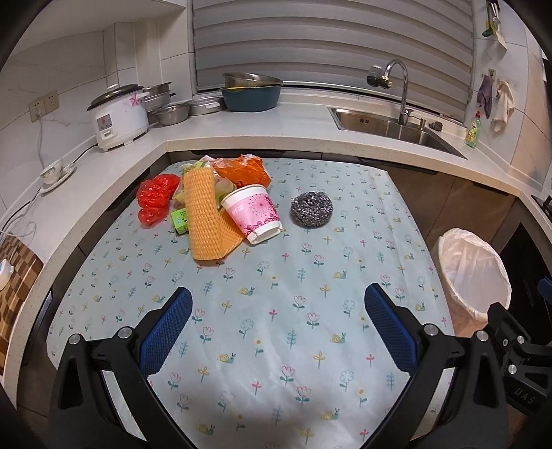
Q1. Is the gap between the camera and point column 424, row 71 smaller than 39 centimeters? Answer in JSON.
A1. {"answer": false}

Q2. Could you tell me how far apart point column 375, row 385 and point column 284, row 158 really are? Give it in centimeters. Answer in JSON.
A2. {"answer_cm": 57.3}

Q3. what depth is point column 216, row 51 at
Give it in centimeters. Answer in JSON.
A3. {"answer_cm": 83.8}

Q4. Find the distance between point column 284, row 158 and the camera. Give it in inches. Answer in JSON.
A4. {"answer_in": 23.4}

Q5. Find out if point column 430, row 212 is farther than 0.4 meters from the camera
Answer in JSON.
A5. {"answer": true}

